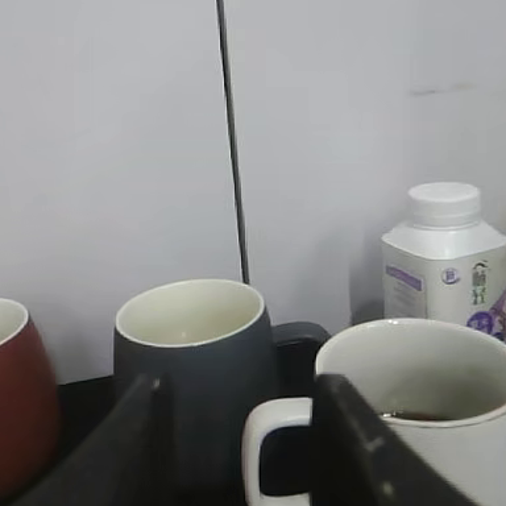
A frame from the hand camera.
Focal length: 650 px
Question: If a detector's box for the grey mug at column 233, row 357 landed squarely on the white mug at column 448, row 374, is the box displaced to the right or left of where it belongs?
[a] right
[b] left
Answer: [a] right

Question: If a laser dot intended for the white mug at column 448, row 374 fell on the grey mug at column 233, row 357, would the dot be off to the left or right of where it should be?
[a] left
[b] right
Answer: [a] left

